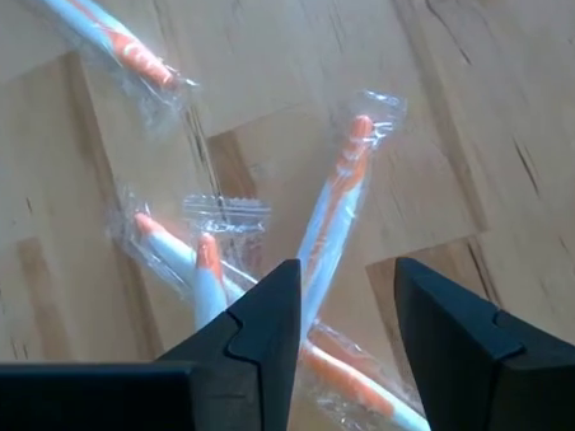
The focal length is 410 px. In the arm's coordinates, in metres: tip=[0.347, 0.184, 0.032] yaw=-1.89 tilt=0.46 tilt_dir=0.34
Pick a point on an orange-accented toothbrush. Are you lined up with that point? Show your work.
Orange-accented toothbrush: pixel (333, 221)
Spot straight below the gripper: (375, 254)
Error right in the picture ≈ -0.014 m
Error up in the picture ≈ 0.011 m
Picture right, in the arm's axes = (cos(yaw), sin(yaw)) = (cos(-1.89), sin(-1.89)) = (-0.314, -0.949)
Picture up, in the arm's axes = (-sin(yaw), cos(yaw)) = (0.949, -0.314)
Move = error right × picture right + error up × picture up = -0.014 × (-0.314, -0.949) + 0.011 × (0.949, -0.314) = (0.015, 0.010) m
Target = tip + move = (0.347, 0.184) + (0.015, 0.010) = (0.362, 0.194) m
Distance to move = √(0.015² + 0.010²) = 0.018 m
Lined up (within 0.02 m)? 0.018 < 0.02, so yes
